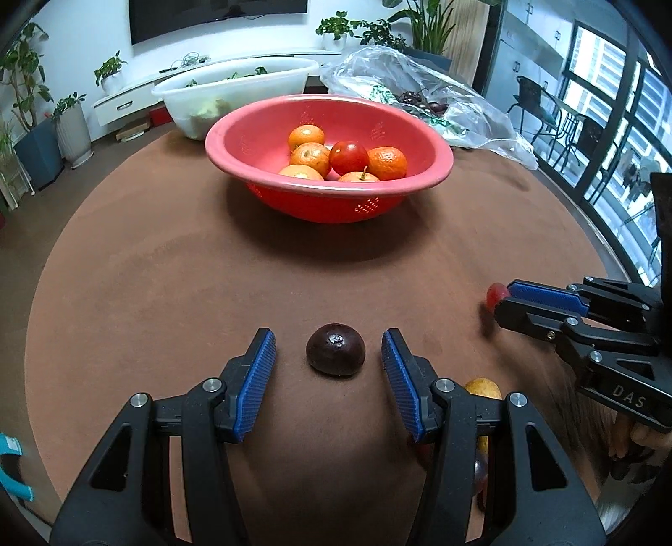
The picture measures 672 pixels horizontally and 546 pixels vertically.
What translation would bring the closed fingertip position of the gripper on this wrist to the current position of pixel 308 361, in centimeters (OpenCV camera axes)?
(-1.0, 1.4, 0.1)

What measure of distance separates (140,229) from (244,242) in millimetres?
106

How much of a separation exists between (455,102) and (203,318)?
41.6cm

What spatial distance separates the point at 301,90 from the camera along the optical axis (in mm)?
280

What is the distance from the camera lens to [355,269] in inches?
6.75

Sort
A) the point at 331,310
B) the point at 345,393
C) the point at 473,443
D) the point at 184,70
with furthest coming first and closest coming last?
the point at 184,70 → the point at 331,310 → the point at 345,393 → the point at 473,443

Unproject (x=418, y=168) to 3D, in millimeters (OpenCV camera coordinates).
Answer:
(78, -87, 202)

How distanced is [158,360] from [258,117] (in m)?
0.227

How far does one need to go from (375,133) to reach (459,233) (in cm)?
13.8

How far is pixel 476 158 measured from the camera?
30.7cm

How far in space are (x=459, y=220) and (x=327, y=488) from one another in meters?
0.227

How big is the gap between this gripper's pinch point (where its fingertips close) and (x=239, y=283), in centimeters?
6.8

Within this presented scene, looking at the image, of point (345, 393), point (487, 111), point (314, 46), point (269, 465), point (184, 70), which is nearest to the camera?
point (269, 465)

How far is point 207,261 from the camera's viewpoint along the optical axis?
16.7 centimetres

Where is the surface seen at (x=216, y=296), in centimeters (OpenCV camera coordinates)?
(-7.0, 1.7, 15.2)

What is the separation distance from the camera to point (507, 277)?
0.176 metres

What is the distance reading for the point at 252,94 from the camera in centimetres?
22.5

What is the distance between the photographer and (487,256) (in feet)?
0.617

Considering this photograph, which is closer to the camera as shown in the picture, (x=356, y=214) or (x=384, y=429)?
(x=384, y=429)

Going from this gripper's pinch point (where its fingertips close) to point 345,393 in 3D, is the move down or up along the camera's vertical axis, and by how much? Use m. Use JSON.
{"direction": "down", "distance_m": 0.029}

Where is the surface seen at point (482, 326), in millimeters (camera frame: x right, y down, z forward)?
(104, 38, 149)

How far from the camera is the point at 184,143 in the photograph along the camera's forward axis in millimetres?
283

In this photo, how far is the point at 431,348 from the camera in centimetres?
13.9

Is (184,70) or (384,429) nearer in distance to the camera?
(384,429)

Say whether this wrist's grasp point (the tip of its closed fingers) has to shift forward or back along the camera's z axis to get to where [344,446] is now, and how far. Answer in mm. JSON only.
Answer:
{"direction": "back", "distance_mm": 25}

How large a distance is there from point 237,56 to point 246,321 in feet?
6.601

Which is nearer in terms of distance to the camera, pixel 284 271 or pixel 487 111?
pixel 284 271
